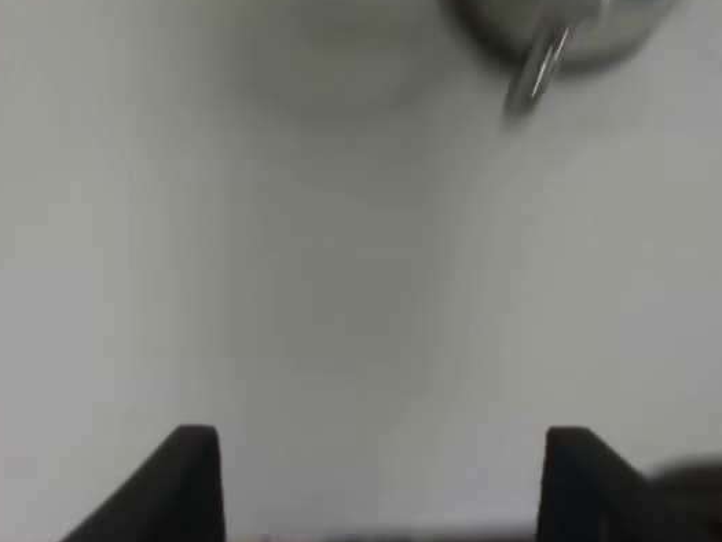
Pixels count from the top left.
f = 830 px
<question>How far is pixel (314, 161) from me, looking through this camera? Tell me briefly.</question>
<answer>The estimated depth of pixel (314, 161) from the camera is 330mm.</answer>
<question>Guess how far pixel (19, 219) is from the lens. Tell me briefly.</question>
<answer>The camera is separated from pixel (19, 219) by 325mm.</answer>
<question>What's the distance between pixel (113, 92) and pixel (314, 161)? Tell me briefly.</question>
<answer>The real-world distance between pixel (113, 92) and pixel (314, 161) is approximately 83mm.</answer>
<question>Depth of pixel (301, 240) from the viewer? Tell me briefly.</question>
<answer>Relative to the camera, pixel (301, 240) sits at a depth of 329mm.</answer>
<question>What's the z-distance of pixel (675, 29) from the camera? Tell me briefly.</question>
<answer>The distance between the lens and pixel (675, 29) is 338mm.</answer>
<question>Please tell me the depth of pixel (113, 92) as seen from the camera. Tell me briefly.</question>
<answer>From the viewpoint of this photo, pixel (113, 92) is 328mm away.</answer>
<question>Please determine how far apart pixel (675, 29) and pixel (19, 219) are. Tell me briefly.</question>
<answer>The distance from pixel (675, 29) to pixel (19, 219) is 271mm.</answer>
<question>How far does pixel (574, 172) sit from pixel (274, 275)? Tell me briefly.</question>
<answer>The real-world distance between pixel (274, 275) and pixel (574, 172) is approximately 127mm.</answer>
